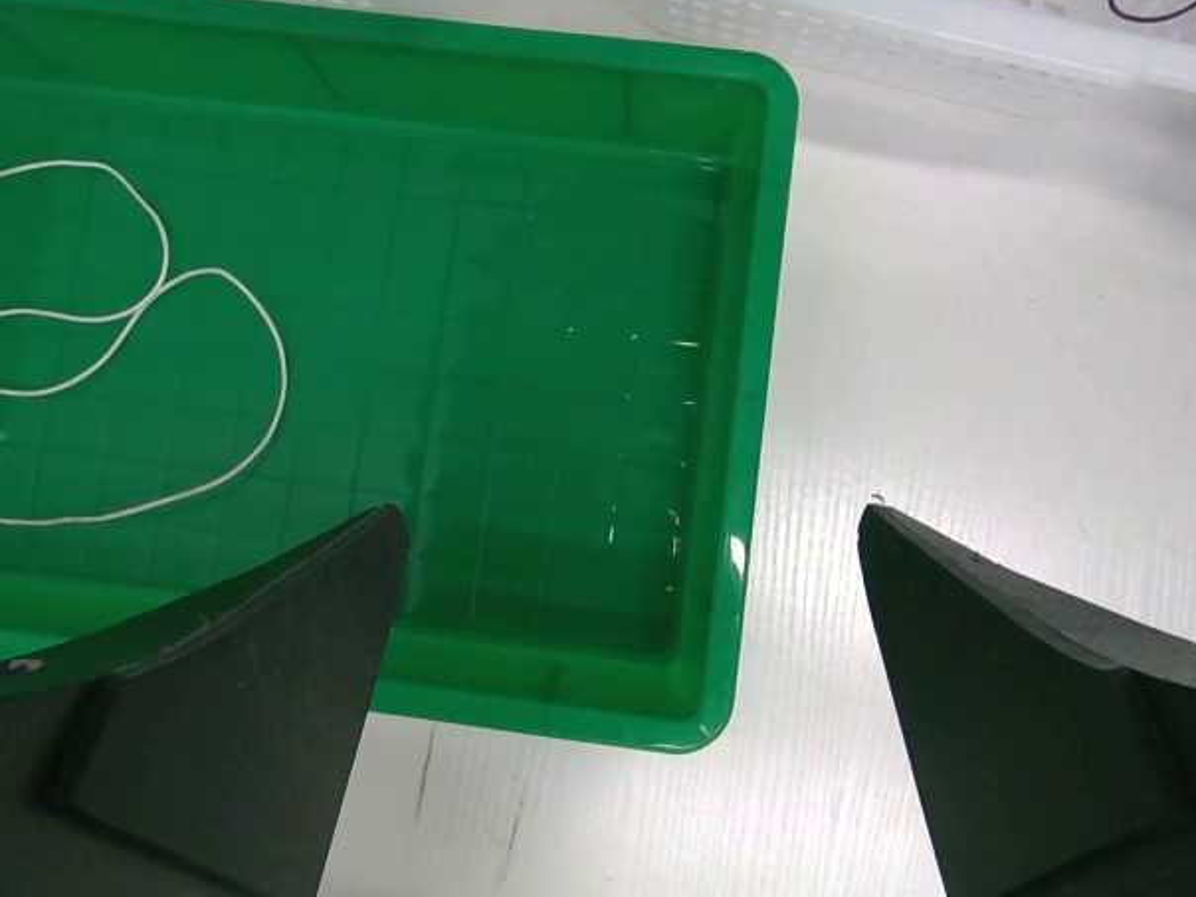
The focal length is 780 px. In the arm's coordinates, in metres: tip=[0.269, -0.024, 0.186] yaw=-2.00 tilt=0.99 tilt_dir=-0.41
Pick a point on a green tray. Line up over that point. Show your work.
Green tray: pixel (507, 238)
Spot straight below the gripper: (646, 519)
Offset right in the image ≈ -0.059 m
Offset up in the image ≈ 0.120 m
Image right, in the arm's axes = (cos(yaw), sin(yaw)) = (cos(-2.00), sin(-2.00)) = (-0.416, -0.909)
Image up, in the arm's axes = (-sin(yaw), cos(yaw)) = (0.909, -0.416)
Move = offset right · image right + offset up · image up = -0.059 · (-0.416, -0.909) + 0.120 · (0.909, -0.416) = (0.134, 0.004) m
New position = tip + move = (0.269, -0.024) + (0.134, 0.004) = (0.403, -0.020) m
Distance to move = √(0.134² + 0.004²) = 0.134 m
Lined up before moving (within 0.02 m)? 0.134 ≥ 0.02, so no
